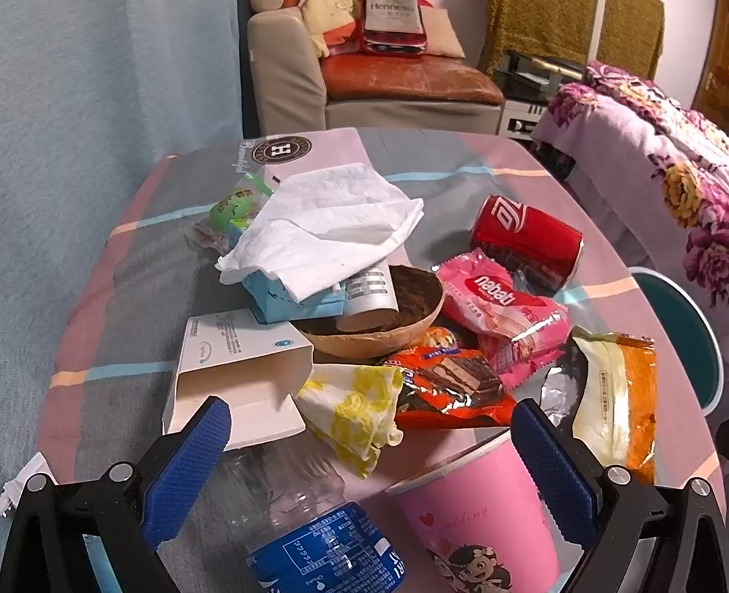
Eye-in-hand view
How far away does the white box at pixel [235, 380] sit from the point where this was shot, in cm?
about 15.9 centimetres
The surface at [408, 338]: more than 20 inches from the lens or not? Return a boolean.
false
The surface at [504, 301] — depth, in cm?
about 23.1 centimetres
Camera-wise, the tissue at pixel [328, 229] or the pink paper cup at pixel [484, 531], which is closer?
the pink paper cup
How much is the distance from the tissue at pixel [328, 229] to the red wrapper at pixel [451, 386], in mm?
about 117 millimetres
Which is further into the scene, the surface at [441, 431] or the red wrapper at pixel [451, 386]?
the surface at [441, 431]
